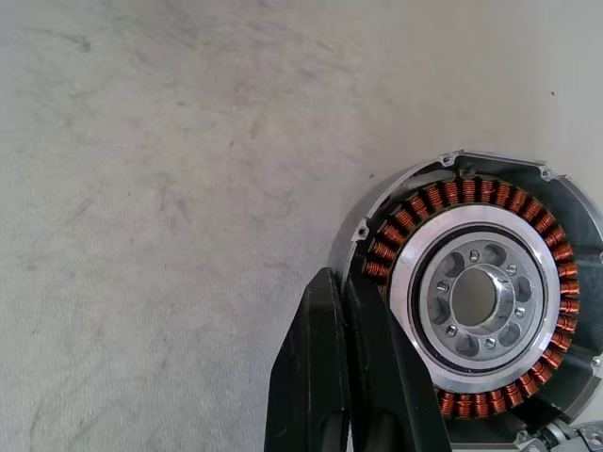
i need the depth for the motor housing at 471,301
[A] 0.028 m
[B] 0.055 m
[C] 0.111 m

[C] 0.111 m

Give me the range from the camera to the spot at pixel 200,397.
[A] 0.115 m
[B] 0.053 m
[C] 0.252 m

[A] 0.115 m

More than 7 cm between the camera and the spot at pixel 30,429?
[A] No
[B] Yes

[B] Yes

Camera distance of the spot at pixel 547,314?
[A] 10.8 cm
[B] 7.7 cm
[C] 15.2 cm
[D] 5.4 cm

[A] 10.8 cm

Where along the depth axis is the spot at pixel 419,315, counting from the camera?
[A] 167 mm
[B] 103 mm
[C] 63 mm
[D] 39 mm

[B] 103 mm

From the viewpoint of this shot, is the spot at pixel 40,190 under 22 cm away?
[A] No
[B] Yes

[B] Yes

